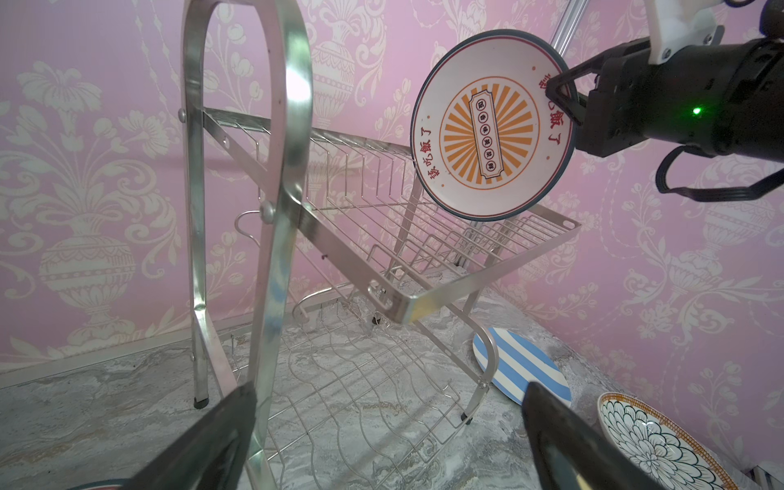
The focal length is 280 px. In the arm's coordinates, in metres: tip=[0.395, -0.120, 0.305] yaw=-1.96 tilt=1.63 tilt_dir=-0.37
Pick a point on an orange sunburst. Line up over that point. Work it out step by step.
Orange sunburst: at (488, 126)
Going straight down, the gripper lands: below the image
Error right in the image: about 0.098 m
Error up in the image: about 0.299 m
Image right, in the arm's axes = (cos(yaw), sin(yaw)) = (cos(-1.96), sin(-1.96)) = (-0.379, -0.925)
Image up, in the arm's axes = (-sin(yaw), cos(yaw)) = (0.925, -0.379)
Move = error right * image right + error up * image up = 0.098 * (-0.379, -0.925) + 0.299 * (0.925, -0.379) = (0.239, -0.204) m
Target = tip + move = (0.395, -0.120) + (0.239, -0.204) = (0.634, -0.324) m
Distance to move = sqrt(0.239^2 + (-0.204)^2) = 0.314 m
Lined up before moving (within 0.02 m)? 0.314 >= 0.02, so no
